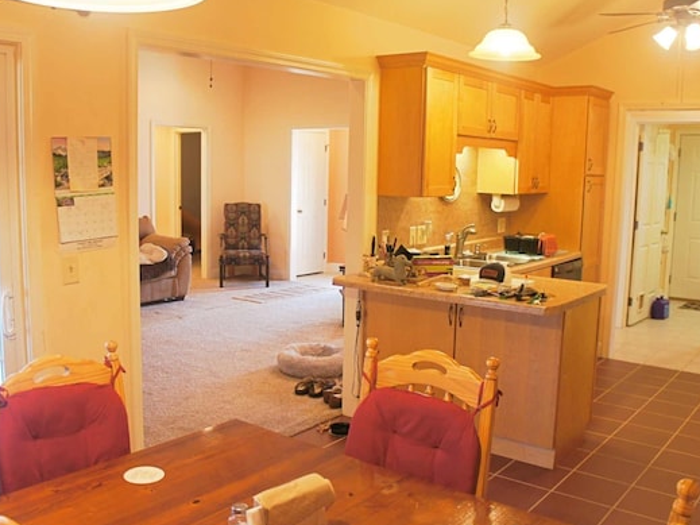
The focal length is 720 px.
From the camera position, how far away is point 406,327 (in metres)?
4.36

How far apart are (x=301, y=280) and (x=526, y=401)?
658 cm

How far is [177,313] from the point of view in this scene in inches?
307

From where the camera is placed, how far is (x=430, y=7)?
487 cm

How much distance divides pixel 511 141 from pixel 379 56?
1554 millimetres

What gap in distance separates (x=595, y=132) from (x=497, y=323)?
3.14 metres

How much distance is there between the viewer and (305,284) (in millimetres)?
10028

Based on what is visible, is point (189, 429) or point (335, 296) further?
point (335, 296)

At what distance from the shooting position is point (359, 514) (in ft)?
5.78

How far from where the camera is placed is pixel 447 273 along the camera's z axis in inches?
181

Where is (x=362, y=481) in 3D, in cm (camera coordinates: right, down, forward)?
(3, 59, 195)

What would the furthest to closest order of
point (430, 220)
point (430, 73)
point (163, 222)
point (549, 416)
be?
point (163, 222) > point (430, 220) > point (430, 73) > point (549, 416)

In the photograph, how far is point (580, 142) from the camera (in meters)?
6.30

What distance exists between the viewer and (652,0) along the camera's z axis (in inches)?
235

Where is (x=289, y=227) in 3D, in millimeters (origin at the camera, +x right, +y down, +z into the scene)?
(-860, -496, 10217)

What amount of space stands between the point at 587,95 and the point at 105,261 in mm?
4551

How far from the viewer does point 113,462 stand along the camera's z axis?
202 centimetres

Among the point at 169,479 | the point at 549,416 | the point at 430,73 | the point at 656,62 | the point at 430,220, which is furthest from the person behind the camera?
the point at 656,62

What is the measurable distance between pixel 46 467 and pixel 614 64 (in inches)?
248

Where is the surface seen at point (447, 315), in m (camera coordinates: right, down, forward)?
(0.56, 0.31, 4.21)

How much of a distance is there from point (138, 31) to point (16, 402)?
193cm

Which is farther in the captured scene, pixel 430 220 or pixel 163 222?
pixel 163 222

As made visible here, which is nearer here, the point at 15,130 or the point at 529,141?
the point at 15,130
